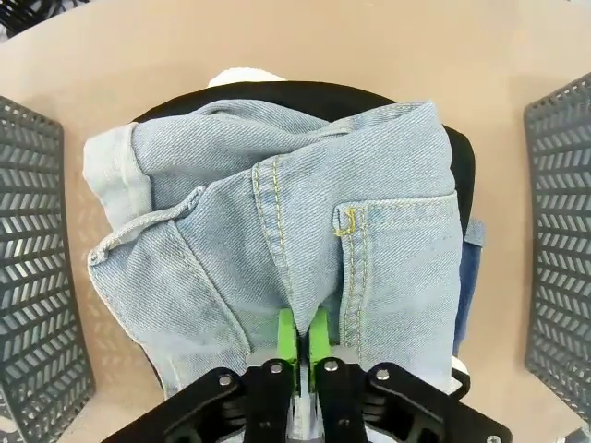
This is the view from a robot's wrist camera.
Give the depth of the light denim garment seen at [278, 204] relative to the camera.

119 mm

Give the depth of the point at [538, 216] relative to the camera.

254 mm

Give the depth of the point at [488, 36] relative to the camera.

251 mm

